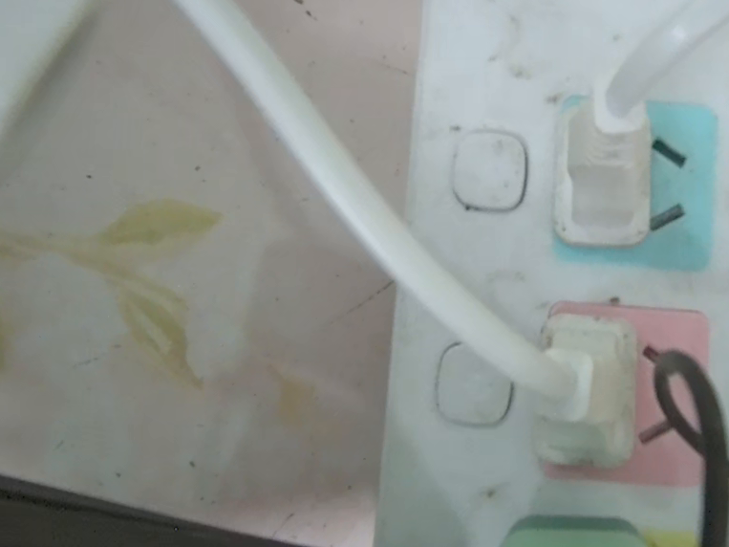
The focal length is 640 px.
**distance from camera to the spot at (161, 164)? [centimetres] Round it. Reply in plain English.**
Along the camera's viewing axis, the spot at (161, 164) is 19 cm out.

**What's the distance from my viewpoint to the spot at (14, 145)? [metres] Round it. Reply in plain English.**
From the lens, the spot at (14, 145) is about 0.09 m away.

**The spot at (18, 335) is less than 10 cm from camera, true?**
No

